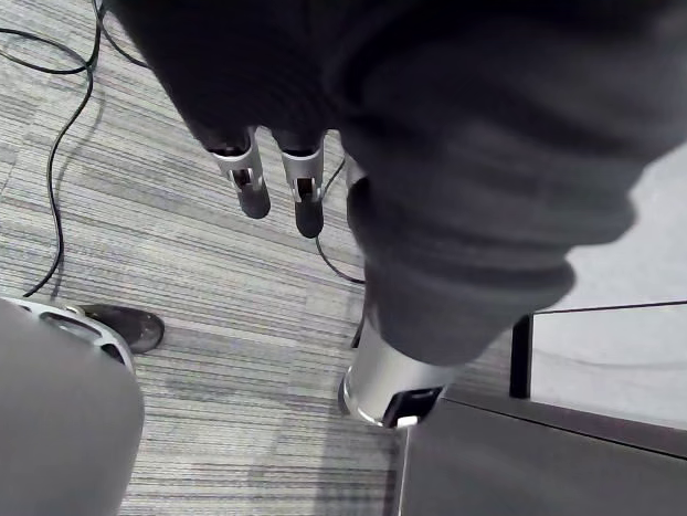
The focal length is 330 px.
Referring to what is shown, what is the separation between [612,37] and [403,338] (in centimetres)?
7.0

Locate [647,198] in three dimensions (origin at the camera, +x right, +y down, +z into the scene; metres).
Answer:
(0.605, -0.118, 0.653)

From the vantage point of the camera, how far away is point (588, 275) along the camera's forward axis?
0.722 meters

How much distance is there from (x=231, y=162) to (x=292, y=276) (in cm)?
49.9

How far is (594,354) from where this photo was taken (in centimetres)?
66.7

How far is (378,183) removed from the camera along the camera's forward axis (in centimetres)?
6.4

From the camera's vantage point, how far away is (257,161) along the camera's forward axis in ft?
0.495

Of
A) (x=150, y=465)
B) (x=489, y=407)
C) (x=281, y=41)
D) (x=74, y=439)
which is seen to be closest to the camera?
(x=281, y=41)

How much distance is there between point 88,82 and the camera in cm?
56.3

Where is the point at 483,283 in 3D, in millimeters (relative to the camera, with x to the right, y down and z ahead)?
(28, 5, 67)

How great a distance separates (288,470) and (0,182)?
24.93 inches

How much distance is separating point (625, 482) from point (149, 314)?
0.581 m

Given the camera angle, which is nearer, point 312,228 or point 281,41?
point 281,41

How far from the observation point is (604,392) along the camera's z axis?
63.2 centimetres

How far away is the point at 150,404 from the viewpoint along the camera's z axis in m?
0.514

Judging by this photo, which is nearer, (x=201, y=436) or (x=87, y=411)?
(x=87, y=411)

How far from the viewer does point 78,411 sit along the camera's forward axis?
154 millimetres

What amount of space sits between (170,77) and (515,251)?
0.073 metres

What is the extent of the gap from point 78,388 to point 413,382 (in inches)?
6.52

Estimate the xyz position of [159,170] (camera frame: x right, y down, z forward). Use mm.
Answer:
(-310, -146, 576)

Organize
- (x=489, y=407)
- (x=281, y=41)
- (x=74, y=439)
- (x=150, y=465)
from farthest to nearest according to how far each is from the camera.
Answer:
(x=150, y=465) > (x=489, y=407) > (x=74, y=439) > (x=281, y=41)

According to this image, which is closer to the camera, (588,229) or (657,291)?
(588,229)

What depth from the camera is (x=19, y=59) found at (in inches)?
21.20
